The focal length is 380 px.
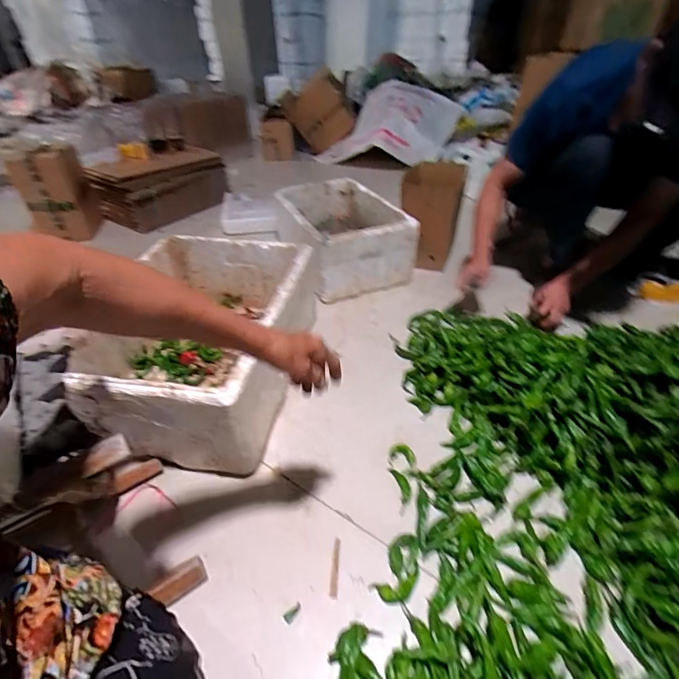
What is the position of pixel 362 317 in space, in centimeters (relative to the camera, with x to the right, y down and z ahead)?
(7.1, -6.7, 117.1)

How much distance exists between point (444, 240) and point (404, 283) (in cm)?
19.9

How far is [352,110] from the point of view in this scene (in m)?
2.270

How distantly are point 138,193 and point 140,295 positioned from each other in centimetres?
148.1

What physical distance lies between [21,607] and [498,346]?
838 millimetres

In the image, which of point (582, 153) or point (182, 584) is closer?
point (182, 584)

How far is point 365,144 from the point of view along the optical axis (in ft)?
6.810

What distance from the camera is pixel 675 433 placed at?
620mm

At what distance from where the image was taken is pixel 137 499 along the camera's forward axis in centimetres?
74.1

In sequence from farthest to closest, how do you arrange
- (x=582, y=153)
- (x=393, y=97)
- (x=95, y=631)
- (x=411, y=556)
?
(x=393, y=97), (x=582, y=153), (x=411, y=556), (x=95, y=631)

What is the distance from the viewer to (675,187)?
36.20 inches

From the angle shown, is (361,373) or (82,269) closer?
(82,269)

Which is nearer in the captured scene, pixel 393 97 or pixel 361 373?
pixel 361 373

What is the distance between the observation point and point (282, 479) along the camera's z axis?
2.541 feet

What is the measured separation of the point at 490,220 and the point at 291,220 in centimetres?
78.7

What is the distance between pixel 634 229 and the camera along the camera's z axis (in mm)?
1007

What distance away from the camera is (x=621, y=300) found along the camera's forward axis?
1286 mm

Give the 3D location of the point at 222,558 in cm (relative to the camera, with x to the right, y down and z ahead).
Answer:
(-20.2, 38.1, 66.0)

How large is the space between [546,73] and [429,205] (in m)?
0.582

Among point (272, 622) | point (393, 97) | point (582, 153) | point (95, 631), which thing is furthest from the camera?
point (393, 97)

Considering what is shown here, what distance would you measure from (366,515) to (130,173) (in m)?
1.760

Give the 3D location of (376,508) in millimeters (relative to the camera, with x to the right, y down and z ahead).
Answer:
(69, 319, 718)

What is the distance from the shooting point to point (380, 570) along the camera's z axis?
2.097 ft
